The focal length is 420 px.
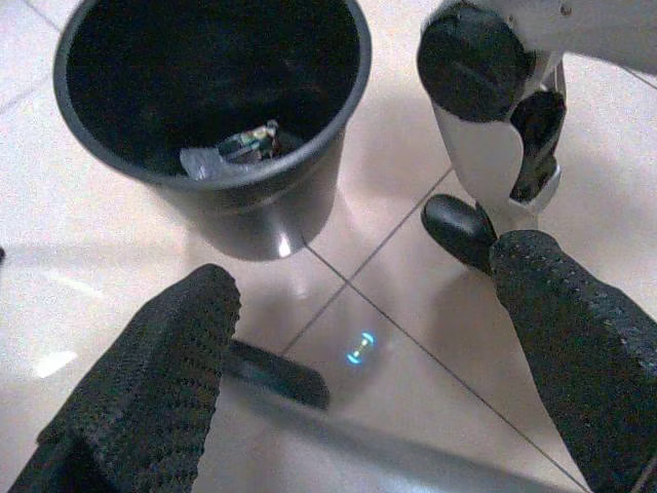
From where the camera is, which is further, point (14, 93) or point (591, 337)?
point (14, 93)

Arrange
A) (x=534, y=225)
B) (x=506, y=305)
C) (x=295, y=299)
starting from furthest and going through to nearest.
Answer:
1. (x=295, y=299)
2. (x=534, y=225)
3. (x=506, y=305)

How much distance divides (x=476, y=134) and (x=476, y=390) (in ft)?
1.057

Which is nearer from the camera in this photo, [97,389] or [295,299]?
[97,389]

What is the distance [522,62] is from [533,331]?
0.746 feet

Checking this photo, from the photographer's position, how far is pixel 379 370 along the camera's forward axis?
50.9cm

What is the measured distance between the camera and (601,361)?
6.6cm

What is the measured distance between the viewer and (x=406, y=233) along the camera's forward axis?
0.564 meters

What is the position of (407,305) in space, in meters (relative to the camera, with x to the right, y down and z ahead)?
(0.096, 0.075, 0.536)

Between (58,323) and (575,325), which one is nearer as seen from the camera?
(575,325)

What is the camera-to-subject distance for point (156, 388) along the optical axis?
2.48 inches

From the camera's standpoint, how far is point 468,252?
0.546 metres

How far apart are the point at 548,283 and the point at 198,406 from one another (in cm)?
7.0

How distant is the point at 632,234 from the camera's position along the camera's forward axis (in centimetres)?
54.7

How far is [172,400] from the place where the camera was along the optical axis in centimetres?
6.7

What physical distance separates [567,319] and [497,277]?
0.030 metres

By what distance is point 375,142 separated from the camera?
0.593m

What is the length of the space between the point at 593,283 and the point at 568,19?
209 mm

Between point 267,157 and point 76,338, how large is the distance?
0.326 metres

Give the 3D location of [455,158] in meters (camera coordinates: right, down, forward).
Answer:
(0.109, -0.078, 0.368)

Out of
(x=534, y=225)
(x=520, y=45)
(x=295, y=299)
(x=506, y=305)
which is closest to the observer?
(x=506, y=305)

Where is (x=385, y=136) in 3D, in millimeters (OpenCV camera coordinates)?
(76, -159, 596)

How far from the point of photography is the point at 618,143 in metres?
0.588
